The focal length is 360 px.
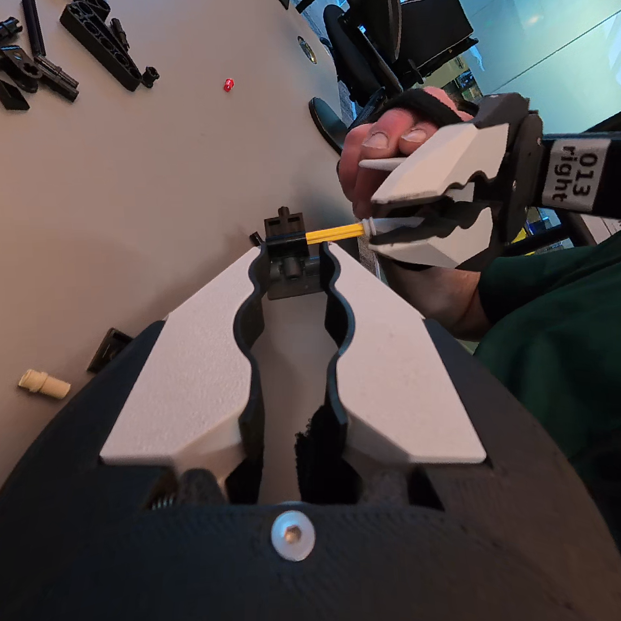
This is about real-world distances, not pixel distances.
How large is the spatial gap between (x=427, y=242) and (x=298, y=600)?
131 millimetres

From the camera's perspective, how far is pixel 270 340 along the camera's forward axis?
7.61 inches

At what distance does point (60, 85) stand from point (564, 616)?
0.203m

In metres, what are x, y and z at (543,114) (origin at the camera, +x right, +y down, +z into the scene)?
(1.992, -1.703, 3.074)

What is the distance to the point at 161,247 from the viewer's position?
0.511 feet

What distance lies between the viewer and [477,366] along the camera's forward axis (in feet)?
0.273

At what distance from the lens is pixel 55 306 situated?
115mm

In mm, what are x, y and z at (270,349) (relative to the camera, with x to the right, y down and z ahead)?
(-21, 20, 190)

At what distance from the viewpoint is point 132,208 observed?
5.90 inches

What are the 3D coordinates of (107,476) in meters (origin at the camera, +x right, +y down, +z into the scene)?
(-0.034, 0.027, 0.061)

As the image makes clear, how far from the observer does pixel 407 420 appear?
7.2cm

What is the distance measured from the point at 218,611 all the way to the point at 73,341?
0.332ft

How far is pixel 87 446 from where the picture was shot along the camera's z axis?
64 mm

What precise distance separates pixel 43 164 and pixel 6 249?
0.039 m

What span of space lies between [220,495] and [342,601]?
23 mm

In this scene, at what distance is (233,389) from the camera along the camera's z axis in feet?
0.248

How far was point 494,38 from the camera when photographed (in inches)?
133.55
